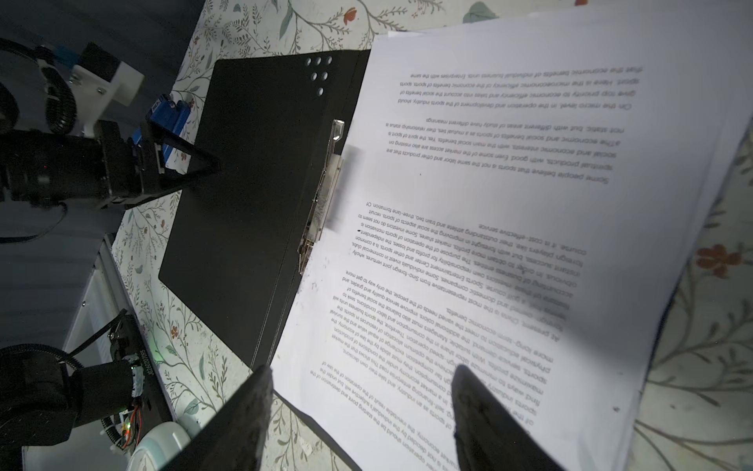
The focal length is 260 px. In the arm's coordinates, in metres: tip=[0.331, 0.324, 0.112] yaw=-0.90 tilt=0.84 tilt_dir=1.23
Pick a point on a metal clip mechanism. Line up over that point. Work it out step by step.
Metal clip mechanism: pixel (330, 172)
Going straight down, the gripper lands at: (434, 338)
Error right in the picture ~ -0.071 m
Error up in the picture ~ 0.119 m
Picture right, in the arm's axes = (cos(yaw), sin(yaw)) = (cos(-0.90), sin(-0.90)) = (0.622, -0.783)
Picture up, in the arm's axes = (-sin(yaw), cos(yaw)) = (0.783, 0.622)
Move = error right * picture right + error up * picture up = -0.071 * (0.622, -0.783) + 0.119 * (0.783, 0.622) = (0.049, 0.130) m
Goal = tip + move = (0.331, 0.324) + (0.049, 0.130) = (0.380, 0.454) m
Distance to move = sqrt(0.049**2 + 0.130**2) = 0.139 m
Lined up before the move (within 0.02 m)? 0.139 >= 0.02, so no
